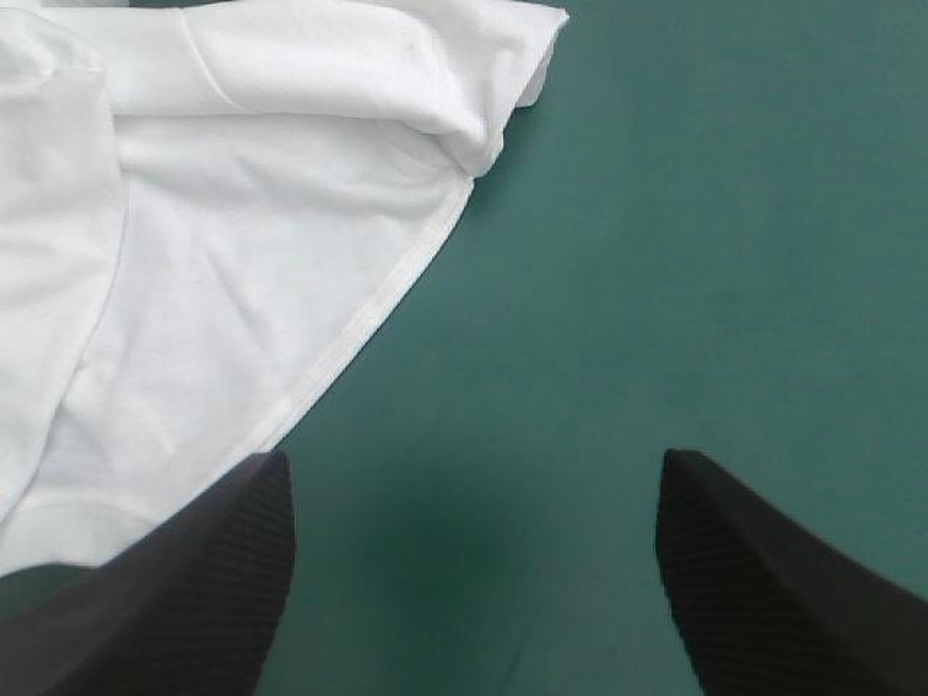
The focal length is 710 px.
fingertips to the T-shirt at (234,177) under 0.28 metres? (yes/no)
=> yes
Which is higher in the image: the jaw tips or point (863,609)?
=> the jaw tips
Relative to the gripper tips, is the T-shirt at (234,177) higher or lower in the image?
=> higher
